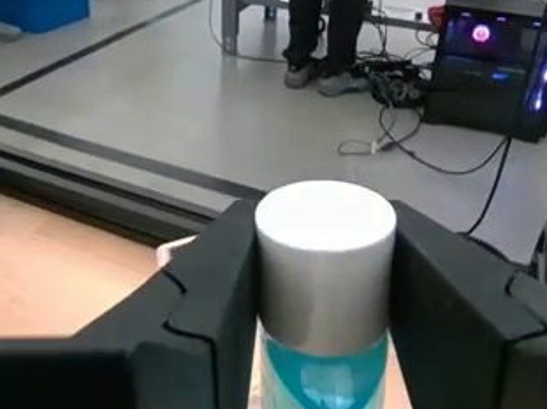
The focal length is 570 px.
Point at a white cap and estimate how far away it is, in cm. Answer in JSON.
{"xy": [322, 220], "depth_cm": 8.9}
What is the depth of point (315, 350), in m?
0.09
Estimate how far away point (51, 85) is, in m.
2.36
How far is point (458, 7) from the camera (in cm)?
205.6
